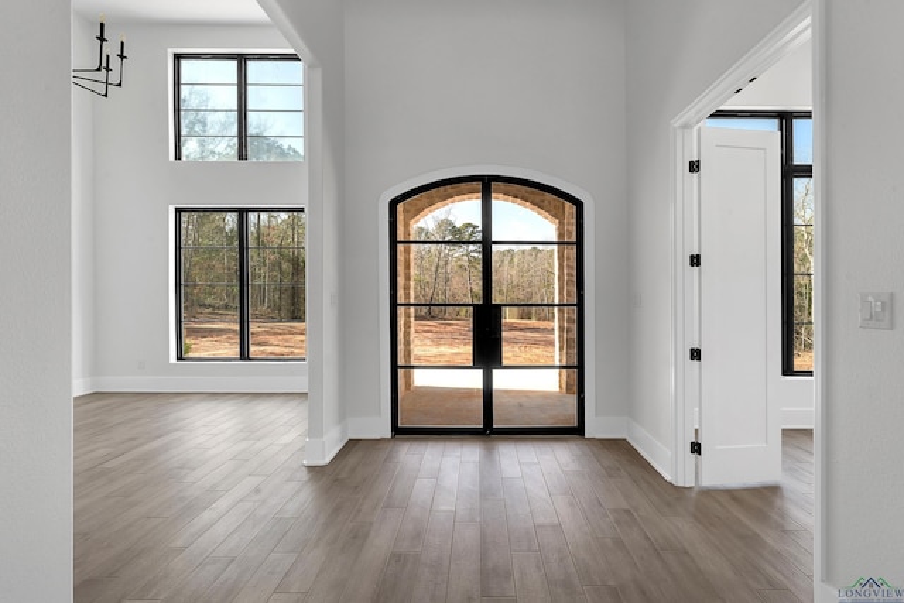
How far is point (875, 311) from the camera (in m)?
2.05
